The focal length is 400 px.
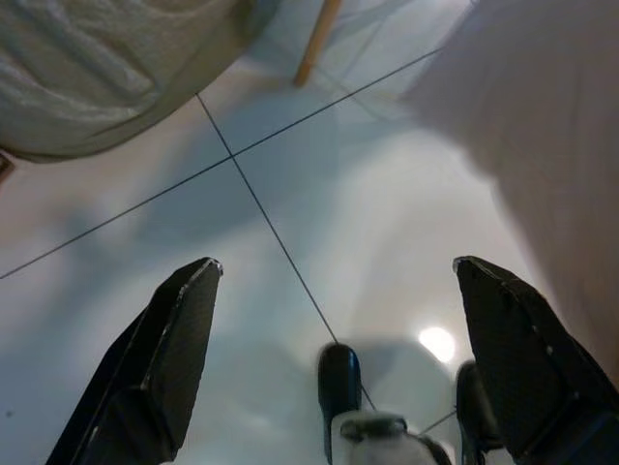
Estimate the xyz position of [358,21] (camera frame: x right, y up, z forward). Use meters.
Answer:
(0.099, 0.452, 0.850)

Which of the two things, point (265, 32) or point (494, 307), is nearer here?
point (494, 307)

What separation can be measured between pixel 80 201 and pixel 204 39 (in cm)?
41.5

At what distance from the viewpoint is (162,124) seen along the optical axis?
2.533ft

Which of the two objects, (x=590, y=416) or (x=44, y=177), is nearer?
(x=590, y=416)

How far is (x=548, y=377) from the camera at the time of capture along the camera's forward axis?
72 mm

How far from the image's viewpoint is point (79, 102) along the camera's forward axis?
2.053 ft

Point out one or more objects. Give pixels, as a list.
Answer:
- white tiled floor (243, 252)

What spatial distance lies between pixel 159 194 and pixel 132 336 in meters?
0.721

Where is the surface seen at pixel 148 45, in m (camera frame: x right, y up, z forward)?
(-0.228, 0.258, 0.545)

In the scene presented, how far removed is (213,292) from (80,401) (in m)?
0.047

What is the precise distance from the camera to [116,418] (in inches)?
2.61

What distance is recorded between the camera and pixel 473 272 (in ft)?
0.351

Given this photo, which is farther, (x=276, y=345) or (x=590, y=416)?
(x=276, y=345)

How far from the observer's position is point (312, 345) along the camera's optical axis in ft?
2.143

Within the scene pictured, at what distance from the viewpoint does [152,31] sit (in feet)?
1.742

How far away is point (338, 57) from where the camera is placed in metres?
0.833

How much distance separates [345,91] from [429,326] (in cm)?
49.1
